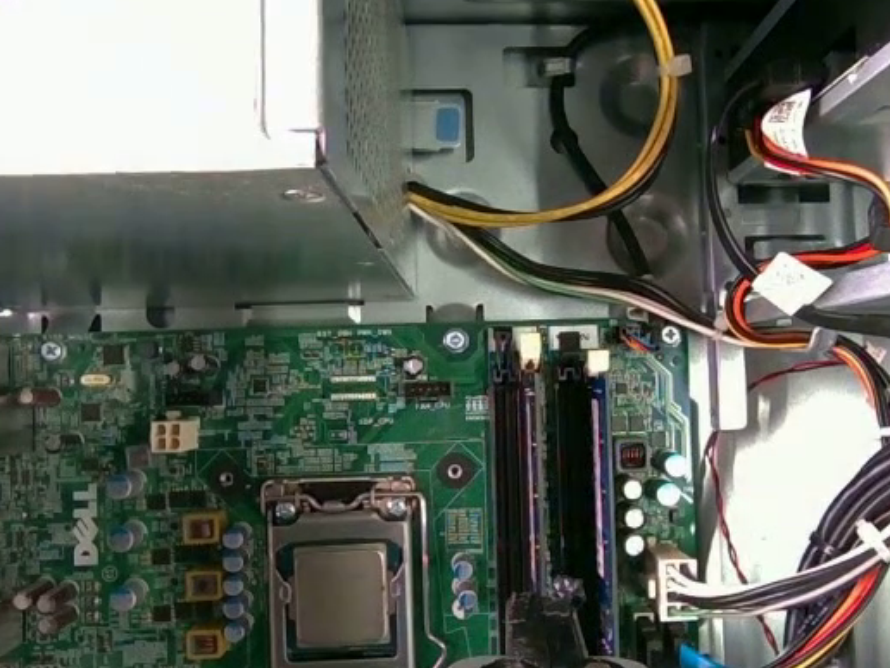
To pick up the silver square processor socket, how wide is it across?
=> 3.0 cm
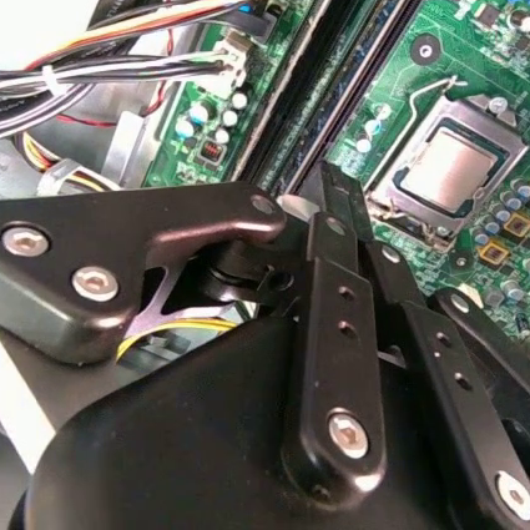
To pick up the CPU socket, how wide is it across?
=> 6.6 cm
